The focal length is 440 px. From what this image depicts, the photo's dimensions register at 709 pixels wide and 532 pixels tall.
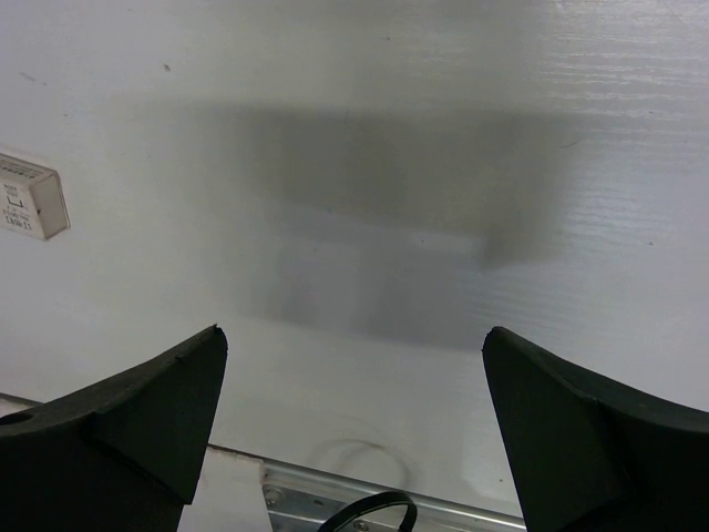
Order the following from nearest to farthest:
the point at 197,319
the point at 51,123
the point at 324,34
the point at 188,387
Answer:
1. the point at 188,387
2. the point at 324,34
3. the point at 51,123
4. the point at 197,319

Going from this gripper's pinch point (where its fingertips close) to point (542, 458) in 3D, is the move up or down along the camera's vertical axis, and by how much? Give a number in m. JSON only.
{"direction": "down", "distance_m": 0.022}

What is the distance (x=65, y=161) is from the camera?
188 mm

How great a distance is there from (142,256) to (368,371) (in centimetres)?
12.4

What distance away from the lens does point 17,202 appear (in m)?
0.19

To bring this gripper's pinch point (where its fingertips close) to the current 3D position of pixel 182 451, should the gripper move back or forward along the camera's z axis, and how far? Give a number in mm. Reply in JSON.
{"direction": "back", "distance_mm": 38}

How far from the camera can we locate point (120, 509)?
0.269ft

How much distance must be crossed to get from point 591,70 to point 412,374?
0.14 meters

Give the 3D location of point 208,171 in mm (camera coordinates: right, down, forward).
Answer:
(-62, -40, 174)

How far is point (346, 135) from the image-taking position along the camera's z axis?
0.15 m

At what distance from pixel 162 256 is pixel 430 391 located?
0.475 feet

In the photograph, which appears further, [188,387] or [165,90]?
[165,90]

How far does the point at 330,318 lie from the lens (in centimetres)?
20.2

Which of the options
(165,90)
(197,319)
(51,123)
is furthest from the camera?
(197,319)

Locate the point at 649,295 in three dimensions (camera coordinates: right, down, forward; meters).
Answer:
(0.105, 0.009, 0.158)

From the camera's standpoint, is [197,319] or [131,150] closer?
[131,150]

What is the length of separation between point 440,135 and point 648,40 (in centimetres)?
6.1

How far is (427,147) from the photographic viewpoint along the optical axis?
0.15 metres

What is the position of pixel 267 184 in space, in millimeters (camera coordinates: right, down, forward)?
(-37, -34, 171)

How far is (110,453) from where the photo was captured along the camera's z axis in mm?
79

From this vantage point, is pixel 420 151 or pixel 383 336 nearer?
pixel 420 151

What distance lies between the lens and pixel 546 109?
0.433 feet

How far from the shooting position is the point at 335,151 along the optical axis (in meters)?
0.16

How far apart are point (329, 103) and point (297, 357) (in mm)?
128

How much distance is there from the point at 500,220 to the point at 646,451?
10.1cm

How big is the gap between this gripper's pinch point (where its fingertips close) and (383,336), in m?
0.05

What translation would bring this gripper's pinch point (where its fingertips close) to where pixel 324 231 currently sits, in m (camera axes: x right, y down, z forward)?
(-0.013, -0.038, 0.028)
